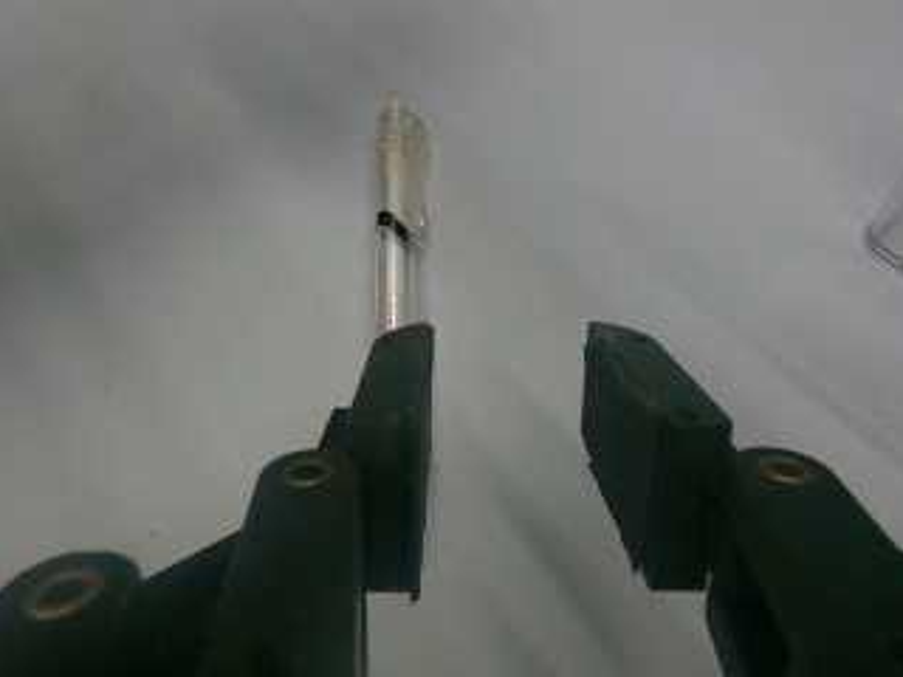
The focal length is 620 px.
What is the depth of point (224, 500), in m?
0.149
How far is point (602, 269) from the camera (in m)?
0.165
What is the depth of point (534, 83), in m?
0.206
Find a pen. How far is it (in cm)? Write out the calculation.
Location: (402, 229)
Endpoints: (379, 214), (424, 214)
Size in pixels = 424 - 379 = 45 px
Actual size ≈ 1.3 cm
Distance = focal length · actual size / size in pixels = 620 · 1.3 / 45 = 17.9 cm
